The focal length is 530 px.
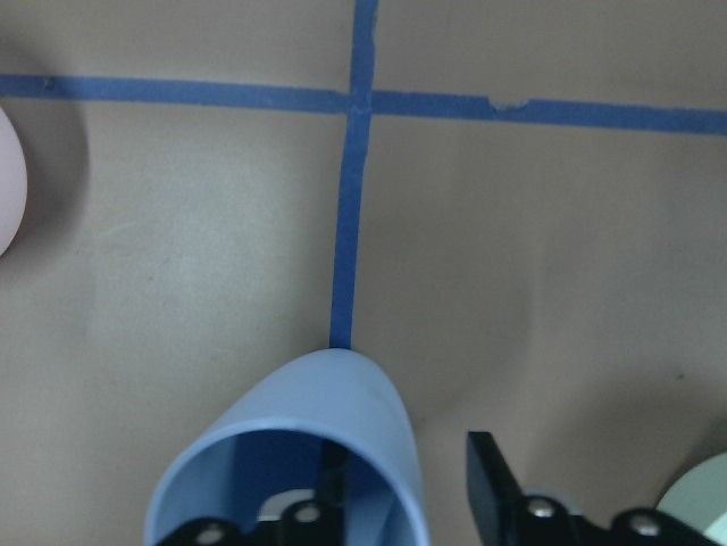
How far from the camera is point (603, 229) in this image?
8.89 inches

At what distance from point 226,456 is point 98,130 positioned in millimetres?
154

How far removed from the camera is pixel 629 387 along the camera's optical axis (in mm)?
236

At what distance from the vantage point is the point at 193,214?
0.781ft

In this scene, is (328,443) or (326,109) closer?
(328,443)

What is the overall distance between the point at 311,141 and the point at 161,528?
156 millimetres

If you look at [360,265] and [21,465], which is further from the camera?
[21,465]

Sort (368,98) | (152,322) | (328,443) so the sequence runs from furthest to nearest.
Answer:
(152,322), (368,98), (328,443)

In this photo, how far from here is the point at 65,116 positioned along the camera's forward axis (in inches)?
9.25

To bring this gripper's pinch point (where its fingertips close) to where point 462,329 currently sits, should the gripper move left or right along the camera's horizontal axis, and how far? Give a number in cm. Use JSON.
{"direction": "right", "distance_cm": 3.1}

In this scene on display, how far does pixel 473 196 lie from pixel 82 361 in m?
0.200

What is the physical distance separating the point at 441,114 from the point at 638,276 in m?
0.110

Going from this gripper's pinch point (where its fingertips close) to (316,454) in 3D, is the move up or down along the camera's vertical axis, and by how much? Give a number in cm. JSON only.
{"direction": "down", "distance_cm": 2.4}

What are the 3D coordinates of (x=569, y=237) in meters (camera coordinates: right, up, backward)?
(0.088, 0.016, -0.227)

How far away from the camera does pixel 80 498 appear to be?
0.266m

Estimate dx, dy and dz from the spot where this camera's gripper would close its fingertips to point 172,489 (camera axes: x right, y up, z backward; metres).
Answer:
(-0.073, -0.009, -0.003)

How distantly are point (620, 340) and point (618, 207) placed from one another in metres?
0.059

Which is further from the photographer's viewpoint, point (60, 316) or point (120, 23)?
point (60, 316)

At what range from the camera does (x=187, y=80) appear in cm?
22.9

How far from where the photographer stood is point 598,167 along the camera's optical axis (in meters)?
0.222

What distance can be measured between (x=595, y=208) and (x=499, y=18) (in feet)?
0.291

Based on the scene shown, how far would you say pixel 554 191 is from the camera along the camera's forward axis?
0.225 m

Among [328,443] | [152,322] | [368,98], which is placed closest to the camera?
[328,443]

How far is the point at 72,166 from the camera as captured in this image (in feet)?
0.782

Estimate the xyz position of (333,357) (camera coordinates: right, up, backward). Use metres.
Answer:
(-0.014, -0.035, -0.225)

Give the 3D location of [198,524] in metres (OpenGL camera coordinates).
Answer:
(-0.033, -0.050, -0.105)

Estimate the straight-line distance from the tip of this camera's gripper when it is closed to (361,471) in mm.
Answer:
56
